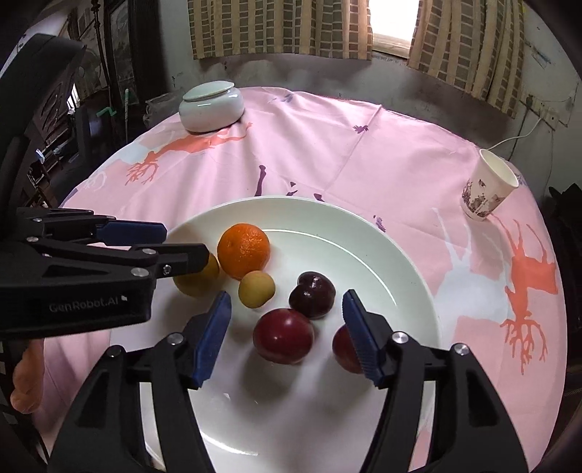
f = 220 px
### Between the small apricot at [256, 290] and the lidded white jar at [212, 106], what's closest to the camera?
The small apricot

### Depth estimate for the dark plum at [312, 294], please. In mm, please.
About 153 mm

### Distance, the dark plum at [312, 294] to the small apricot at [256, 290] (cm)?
About 3.9 cm

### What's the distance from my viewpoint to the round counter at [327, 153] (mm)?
About 317 mm

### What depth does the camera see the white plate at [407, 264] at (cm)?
About 16.2 cm

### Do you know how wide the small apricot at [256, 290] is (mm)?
About 29 mm

